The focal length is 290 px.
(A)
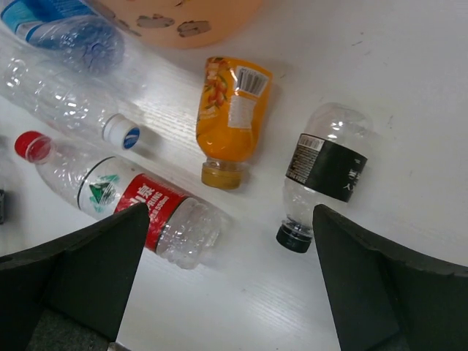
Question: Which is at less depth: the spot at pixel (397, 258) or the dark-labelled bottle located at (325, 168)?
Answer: the spot at pixel (397, 258)

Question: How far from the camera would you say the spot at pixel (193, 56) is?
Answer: 31.2 cm

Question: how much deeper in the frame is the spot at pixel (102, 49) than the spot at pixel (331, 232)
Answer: 19.3 cm

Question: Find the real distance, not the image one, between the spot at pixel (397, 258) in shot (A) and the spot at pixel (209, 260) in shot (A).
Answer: 24.9 cm

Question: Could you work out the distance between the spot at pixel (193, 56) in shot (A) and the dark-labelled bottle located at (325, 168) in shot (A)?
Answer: 18.9 cm

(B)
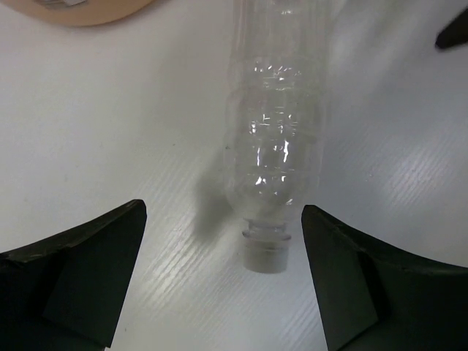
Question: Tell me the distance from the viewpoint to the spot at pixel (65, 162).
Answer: 23.8 cm

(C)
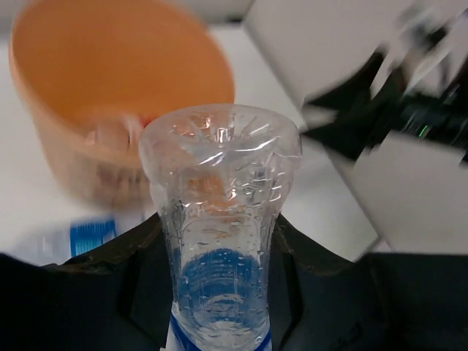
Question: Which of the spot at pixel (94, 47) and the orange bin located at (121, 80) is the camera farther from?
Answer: the orange bin located at (121, 80)

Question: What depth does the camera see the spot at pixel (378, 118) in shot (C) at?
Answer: 33.0 cm

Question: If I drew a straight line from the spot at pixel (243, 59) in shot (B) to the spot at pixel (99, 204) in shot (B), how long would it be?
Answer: 16.5 cm

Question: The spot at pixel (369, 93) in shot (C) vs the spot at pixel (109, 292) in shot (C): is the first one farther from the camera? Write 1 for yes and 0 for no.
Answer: 1

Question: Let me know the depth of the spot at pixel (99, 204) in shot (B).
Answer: 23.4 cm

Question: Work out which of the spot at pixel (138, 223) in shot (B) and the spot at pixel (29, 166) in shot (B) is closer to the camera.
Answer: the spot at pixel (138, 223) in shot (B)

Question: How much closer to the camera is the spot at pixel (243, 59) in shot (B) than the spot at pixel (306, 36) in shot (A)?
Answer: 6.9 cm

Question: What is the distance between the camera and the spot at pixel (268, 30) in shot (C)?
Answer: 81.6 cm

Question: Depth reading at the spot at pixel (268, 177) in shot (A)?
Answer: 29.9 cm

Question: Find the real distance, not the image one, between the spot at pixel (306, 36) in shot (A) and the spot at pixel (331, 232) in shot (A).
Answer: 24.5 cm

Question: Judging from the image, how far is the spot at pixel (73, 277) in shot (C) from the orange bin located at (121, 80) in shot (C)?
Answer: 47.6 cm

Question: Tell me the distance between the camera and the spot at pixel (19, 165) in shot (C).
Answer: 41.9 cm

